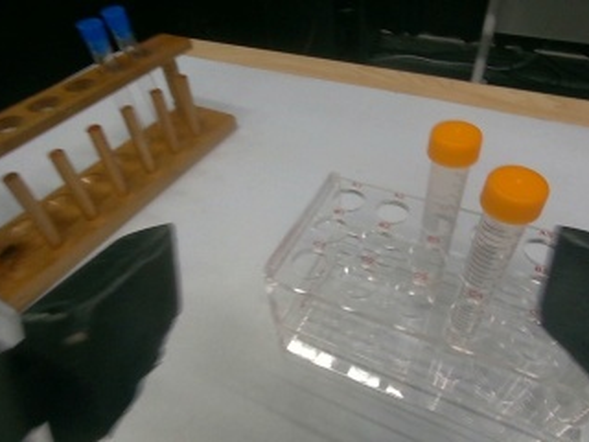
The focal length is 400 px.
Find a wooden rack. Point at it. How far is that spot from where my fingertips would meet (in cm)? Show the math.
Where the fingertips would meet: at (349, 243), depth ≈ 11.2 cm
Wooden rack: at (19, 260), depth ≈ 26.6 cm
Ahead = object depth - fingertip depth = 26.6 - 11.2 = 15.4 cm
Right of the fingertips ≈ -20.9 cm
Down from the fingertips ≈ 2.1 cm
Distance = sqrt(ahead^2 + right^2 + down^2) = sqrt(15.4^2 + (-20.9)^2 + 2.1^2) = 26.0 cm
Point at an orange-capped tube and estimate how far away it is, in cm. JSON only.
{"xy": [514, 194], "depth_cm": 13.6}
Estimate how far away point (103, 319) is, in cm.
6.0
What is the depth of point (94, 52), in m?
0.296
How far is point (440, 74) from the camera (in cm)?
180.2
